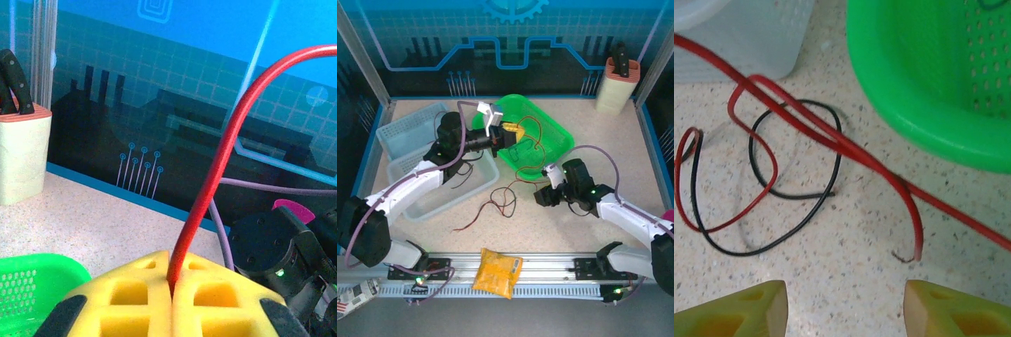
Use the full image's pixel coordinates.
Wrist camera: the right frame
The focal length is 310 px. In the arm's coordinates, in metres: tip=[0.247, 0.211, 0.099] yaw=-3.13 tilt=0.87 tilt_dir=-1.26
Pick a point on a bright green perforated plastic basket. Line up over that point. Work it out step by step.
Bright green perforated plastic basket: pixel (940, 138)
Where the gripper would land: (898, 295)
Error right in the image ≈ 0.034 m
Error up in the image ≈ 0.044 m
Image right, in the arm's axes = (cos(yaw), sin(yaw)) = (cos(-3.13), sin(-3.13)) = (-1.000, -0.012)
Image up, in the arm's axes = (-sin(yaw), cos(yaw)) = (0.012, -1.000)
Move = error right × image right + error up × image up = 0.034 × (-1.000, -0.012) + 0.044 × (0.012, -1.000) = (-0.033, -0.044) m
Goal = tip + move = (0.247, 0.211) + (-0.033, -0.044) = (0.214, 0.167) m
Length of the move = √((-0.033)² + (-0.044)²) = 0.055 m
Lined up already (within 0.02 m)? 0.055 ≥ 0.02, so no
